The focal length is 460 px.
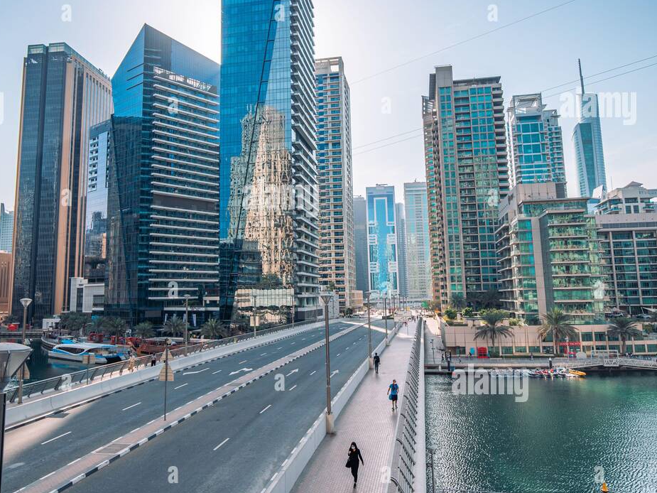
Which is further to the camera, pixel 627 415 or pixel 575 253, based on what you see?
pixel 575 253

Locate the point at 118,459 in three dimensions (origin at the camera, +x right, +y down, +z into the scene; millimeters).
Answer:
(-7696, 7772, 16409)

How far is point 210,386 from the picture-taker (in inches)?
1179

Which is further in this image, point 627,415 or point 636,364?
point 636,364

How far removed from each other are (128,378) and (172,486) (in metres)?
18.4

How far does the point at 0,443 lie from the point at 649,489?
37012 mm

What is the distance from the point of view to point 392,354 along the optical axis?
47.9 m

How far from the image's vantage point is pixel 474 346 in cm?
7764

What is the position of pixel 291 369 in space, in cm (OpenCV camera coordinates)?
(-311, 983, 3729)

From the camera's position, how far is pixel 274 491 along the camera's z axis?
40.6ft

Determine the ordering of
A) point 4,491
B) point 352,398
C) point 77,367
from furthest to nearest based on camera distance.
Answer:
point 77,367 > point 352,398 > point 4,491

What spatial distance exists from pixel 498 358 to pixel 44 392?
6632 centimetres

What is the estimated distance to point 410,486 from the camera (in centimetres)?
1644

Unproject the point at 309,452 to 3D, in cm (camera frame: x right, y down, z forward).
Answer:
(-77, 744, 1700)

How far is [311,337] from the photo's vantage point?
6438 centimetres

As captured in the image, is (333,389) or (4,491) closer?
(4,491)

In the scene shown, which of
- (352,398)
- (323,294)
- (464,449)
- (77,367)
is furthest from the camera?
(77,367)

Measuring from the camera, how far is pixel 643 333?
7647 centimetres

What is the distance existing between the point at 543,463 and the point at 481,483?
6.57 metres

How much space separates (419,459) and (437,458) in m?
16.8

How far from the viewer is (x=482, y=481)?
31.1 m

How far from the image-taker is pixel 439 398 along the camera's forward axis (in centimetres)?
5426

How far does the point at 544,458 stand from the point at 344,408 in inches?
750
